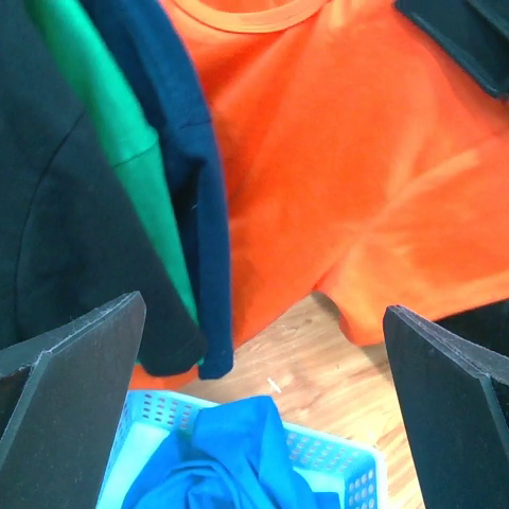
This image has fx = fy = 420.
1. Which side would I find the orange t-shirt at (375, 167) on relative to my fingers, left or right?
Right
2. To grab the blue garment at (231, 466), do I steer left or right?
Left
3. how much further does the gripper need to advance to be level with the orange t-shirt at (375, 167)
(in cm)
14.6cm
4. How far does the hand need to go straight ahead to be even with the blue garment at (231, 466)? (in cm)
1.7cm
